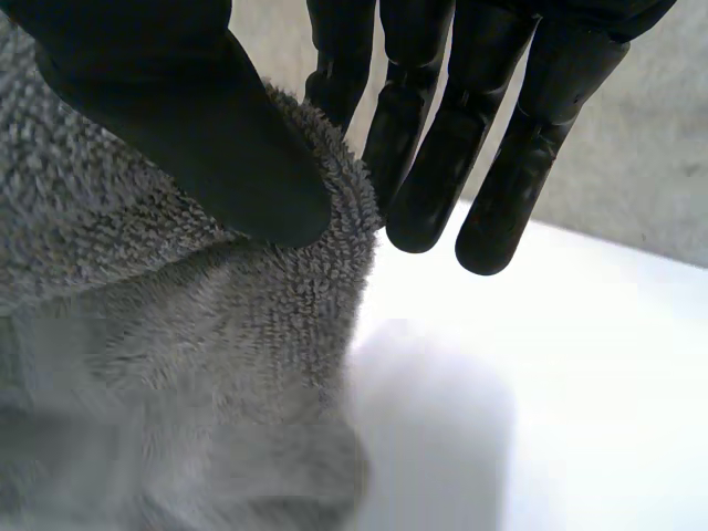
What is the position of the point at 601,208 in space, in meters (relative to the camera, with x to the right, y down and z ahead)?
(0.316, -0.067, 0.544)

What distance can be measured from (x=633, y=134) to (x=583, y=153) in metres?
0.054

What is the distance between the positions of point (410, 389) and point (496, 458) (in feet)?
0.242

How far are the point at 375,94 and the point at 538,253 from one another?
30.8 centimetres

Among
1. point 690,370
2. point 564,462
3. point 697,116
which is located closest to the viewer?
point 564,462

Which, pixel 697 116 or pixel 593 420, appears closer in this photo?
pixel 593 420

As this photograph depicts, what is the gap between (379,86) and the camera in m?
0.601

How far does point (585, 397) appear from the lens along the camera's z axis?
336 mm

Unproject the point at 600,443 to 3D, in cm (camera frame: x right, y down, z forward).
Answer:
(17.7, 12.9, 30.6)

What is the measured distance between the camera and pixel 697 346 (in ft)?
1.298

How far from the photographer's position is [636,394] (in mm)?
344

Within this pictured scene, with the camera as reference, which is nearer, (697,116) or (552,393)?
(552,393)

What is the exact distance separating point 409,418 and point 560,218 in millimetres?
385

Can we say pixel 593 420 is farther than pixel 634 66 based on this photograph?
No

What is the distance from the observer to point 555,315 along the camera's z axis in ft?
1.347

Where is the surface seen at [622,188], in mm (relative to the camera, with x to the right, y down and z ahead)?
(332, -89, 527)

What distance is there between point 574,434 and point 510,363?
0.068m

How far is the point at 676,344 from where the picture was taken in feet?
1.300

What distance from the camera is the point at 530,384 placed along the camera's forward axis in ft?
1.119

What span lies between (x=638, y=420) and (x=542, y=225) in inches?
11.55

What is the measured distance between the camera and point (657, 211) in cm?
52.0

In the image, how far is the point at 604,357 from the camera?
37.3 centimetres

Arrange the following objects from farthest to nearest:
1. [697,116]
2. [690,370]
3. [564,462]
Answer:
[697,116] > [690,370] > [564,462]
